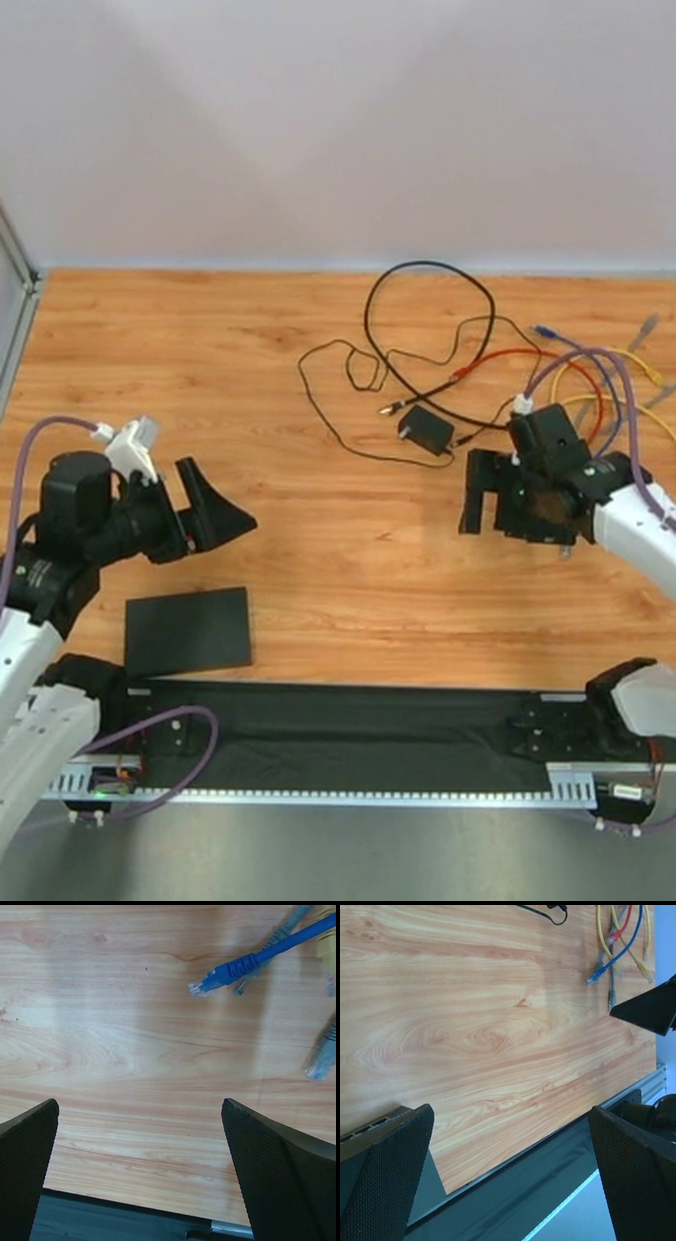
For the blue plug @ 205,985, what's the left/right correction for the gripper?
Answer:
right by 4.0 cm
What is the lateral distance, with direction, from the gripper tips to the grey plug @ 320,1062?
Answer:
right by 11.9 cm
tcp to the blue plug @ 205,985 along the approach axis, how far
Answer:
roughly 6.9 cm
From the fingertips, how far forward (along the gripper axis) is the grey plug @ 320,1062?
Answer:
roughly 3.8 cm
